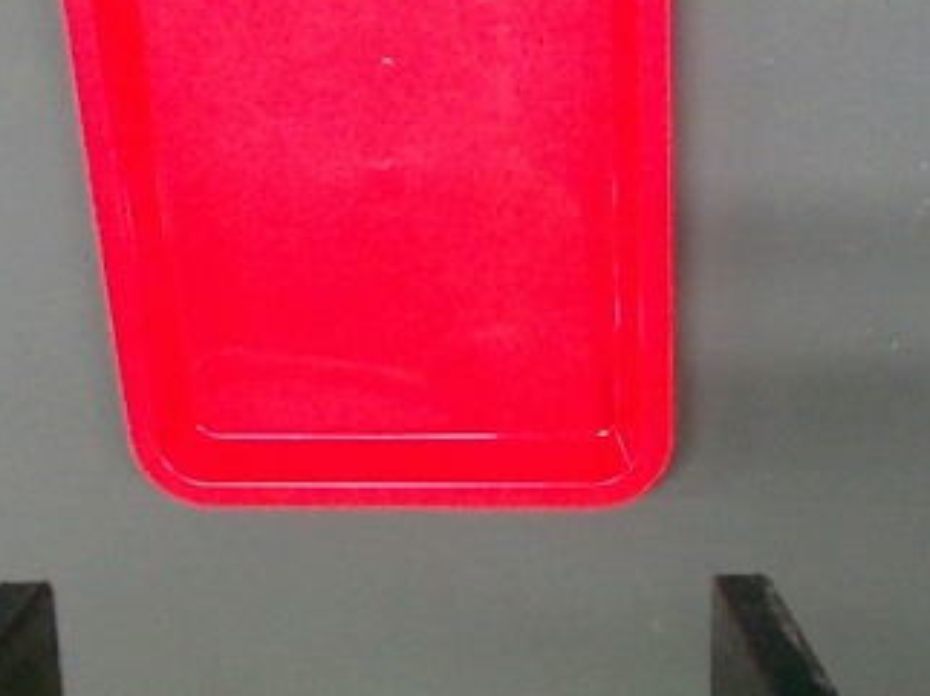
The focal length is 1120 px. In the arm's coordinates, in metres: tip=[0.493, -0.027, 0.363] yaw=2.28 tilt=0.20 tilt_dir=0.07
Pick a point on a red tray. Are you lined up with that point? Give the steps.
Red tray: at (371, 7)
Spot straight below the gripper: (531, 168)
Gap right in the picture ~ -0.072 m
Gap up in the picture ~ 0.075 m
Picture right, in the arm's axes = (cos(yaw), sin(yaw)) = (cos(2.28), sin(2.28)) = (-0.651, 0.759)
Picture up, in the arm's axes = (-sin(yaw), cos(yaw)) = (-0.759, -0.651)
Move = gap right * picture right + gap up * picture up = -0.072 * (-0.651, 0.759) + 0.075 * (-0.759, -0.651) = (-0.010, -0.103) m
Target = tip + move = (0.493, -0.027) + (-0.010, -0.103) = (0.483, -0.130) m
Distance to move = sqrt((-0.010)**2 + (-0.103)**2) = 0.103 m
Lined up (within 0.02 m)? 0.103 >= 0.02, so no
